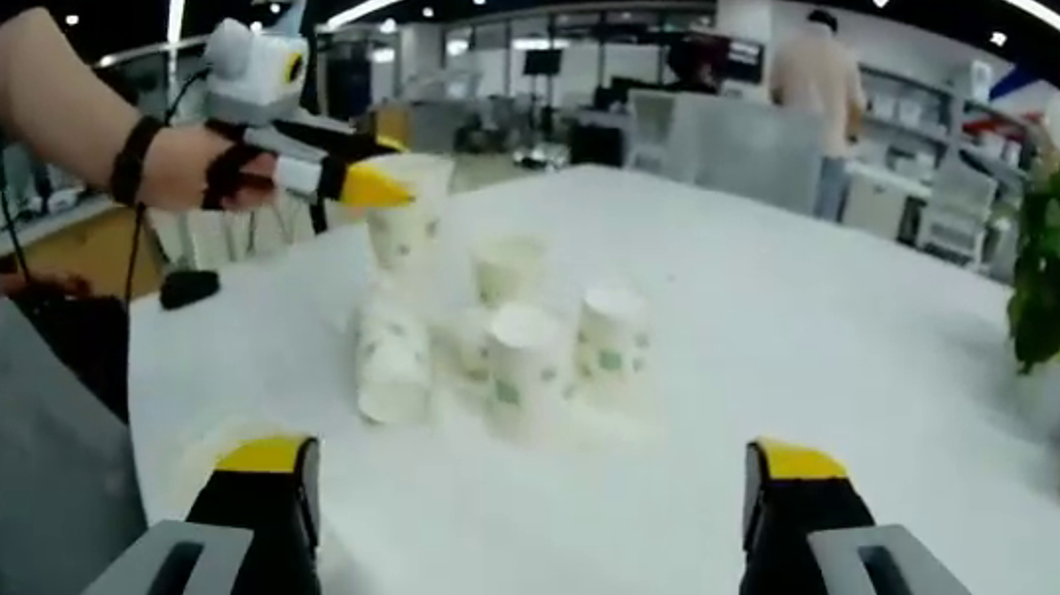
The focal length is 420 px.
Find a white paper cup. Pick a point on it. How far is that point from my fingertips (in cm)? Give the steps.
Where the fingertips would meet: at (561, 432), depth ≈ 12.8 cm
White paper cup: at (509, 263), depth ≈ 36.8 cm
Ahead = object depth - fingertip depth = 36.8 - 12.8 = 24.0 cm
Right of the fingertips ≈ -2.7 cm
Down from the fingertips ≈ -5.4 cm
Distance = sqrt(ahead^2 + right^2 + down^2) = sqrt(24.0^2 + (-2.7)^2 + (-5.4)^2) = 24.7 cm
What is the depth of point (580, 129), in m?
4.57
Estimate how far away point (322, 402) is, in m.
0.30
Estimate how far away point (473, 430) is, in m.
0.29
